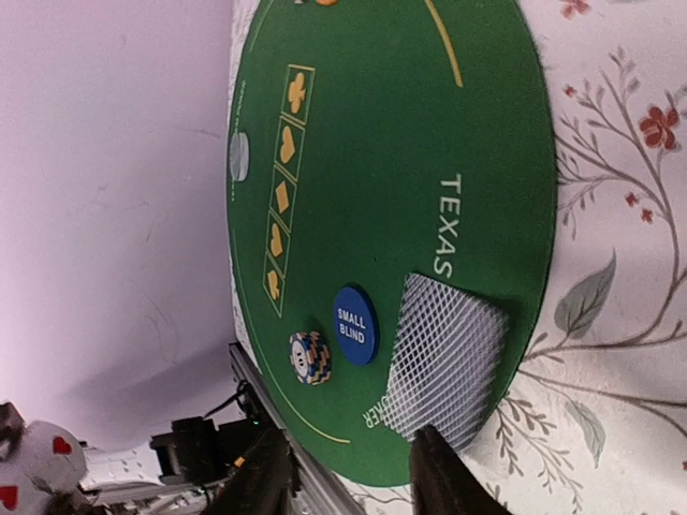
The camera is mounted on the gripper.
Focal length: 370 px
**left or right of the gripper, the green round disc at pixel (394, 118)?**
right

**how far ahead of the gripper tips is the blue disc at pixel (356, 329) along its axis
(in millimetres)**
110 mm

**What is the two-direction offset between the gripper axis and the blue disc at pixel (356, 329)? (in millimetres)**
right by 6 mm, down by 42 mm

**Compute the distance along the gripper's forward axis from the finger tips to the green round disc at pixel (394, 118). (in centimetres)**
11.8 cm

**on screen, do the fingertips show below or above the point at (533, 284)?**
below

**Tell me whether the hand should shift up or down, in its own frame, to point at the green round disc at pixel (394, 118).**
up

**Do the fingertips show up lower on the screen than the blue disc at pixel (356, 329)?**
yes

